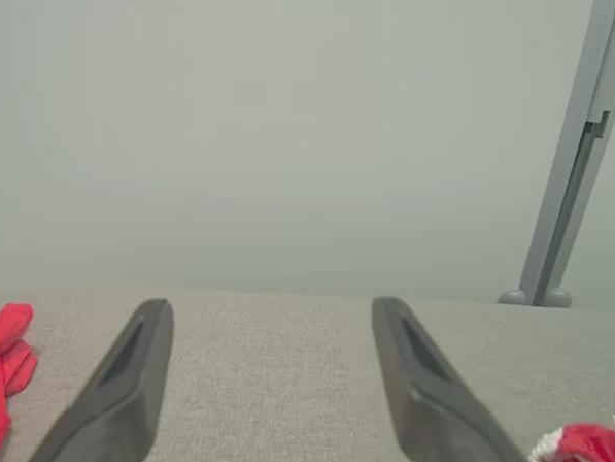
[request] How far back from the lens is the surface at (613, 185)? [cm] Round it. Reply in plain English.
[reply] It's roughly 72 cm from the lens.
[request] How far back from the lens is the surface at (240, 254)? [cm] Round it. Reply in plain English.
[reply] About 75 cm.
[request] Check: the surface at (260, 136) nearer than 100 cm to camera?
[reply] yes
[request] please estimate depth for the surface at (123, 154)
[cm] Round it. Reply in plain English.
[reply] Depth: 70 cm.
